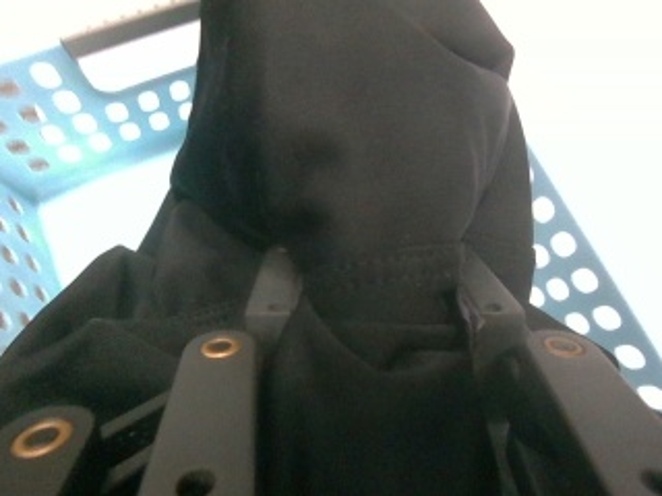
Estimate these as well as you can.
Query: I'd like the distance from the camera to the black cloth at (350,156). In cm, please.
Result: Approx. 9.0 cm
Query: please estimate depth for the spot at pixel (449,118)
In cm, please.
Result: Approx. 9.4 cm
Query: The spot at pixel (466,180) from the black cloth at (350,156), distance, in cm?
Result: Approx. 2.6 cm
